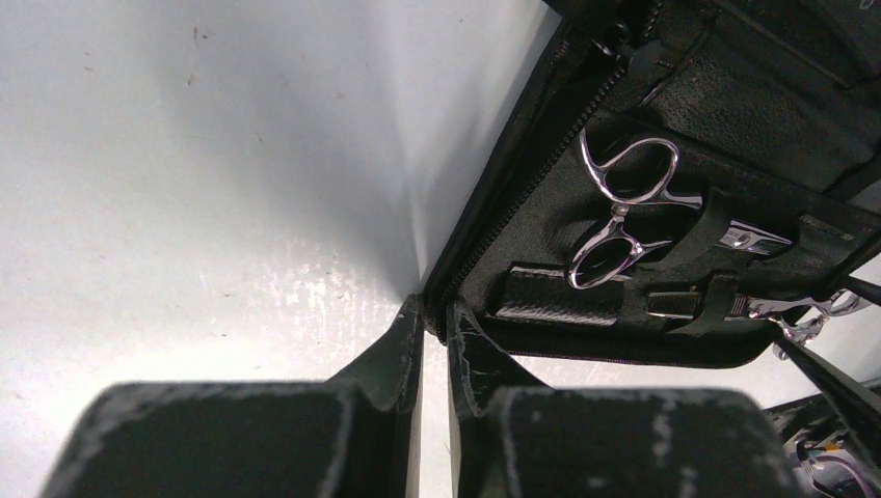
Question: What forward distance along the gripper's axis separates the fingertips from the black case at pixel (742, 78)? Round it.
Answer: 3 centimetres

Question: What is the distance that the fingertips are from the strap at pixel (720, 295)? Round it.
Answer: 13 centimetres

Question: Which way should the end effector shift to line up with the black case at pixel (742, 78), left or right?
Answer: Right

